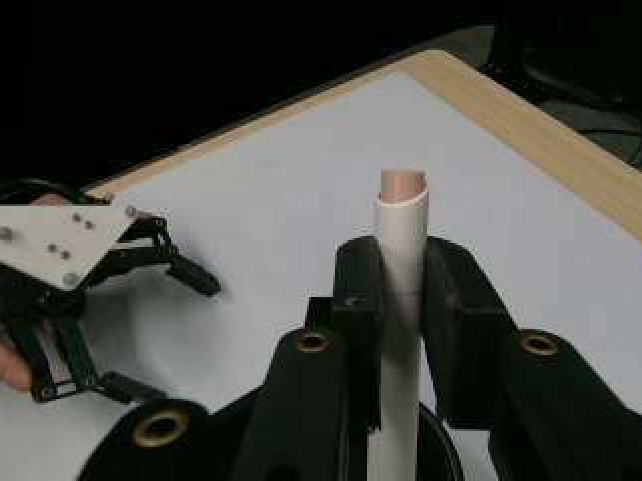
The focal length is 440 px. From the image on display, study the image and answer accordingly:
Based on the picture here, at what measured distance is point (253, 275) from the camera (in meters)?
0.370

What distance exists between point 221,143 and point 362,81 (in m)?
0.189

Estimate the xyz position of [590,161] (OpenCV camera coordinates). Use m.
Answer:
(0.290, -0.085, 0.445)

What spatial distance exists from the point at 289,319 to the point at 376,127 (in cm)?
24.2

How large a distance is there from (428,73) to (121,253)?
1.458 feet

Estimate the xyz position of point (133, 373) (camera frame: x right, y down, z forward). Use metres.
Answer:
(-0.136, 0.098, 0.330)

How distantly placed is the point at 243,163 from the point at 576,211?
12.83 inches

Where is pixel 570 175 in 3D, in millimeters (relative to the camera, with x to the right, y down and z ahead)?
(262, -68, 436)

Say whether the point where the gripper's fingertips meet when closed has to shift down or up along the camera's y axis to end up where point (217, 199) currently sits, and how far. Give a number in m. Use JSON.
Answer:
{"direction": "up", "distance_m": 0.046}

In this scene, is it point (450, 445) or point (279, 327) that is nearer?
point (450, 445)

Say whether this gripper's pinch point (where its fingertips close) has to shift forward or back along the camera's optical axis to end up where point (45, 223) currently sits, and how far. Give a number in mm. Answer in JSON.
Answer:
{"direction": "forward", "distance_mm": 131}

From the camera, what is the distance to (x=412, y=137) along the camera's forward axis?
458mm

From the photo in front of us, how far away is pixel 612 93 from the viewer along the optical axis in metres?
1.538

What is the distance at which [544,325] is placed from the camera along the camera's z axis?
31.5 cm

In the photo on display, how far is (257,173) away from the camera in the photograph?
1.465 feet

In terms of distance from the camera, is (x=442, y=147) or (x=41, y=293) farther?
(x=442, y=147)

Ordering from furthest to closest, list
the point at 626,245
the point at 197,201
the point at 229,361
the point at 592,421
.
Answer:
the point at 197,201 > the point at 626,245 > the point at 229,361 > the point at 592,421

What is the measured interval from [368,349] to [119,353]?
1.049 feet

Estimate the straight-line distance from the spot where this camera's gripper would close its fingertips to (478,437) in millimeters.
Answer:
220

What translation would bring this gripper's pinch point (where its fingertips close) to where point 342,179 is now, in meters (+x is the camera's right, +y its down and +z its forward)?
(0.003, -0.067, 0.318)

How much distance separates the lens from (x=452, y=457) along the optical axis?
0.187 meters

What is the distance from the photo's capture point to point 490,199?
39.5cm

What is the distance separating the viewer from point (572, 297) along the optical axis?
32.7 cm

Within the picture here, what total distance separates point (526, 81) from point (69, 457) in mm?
1791

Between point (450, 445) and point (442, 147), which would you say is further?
point (442, 147)

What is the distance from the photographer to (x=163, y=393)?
1.007 feet

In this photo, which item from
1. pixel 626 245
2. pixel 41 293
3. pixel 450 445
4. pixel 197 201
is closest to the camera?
pixel 450 445
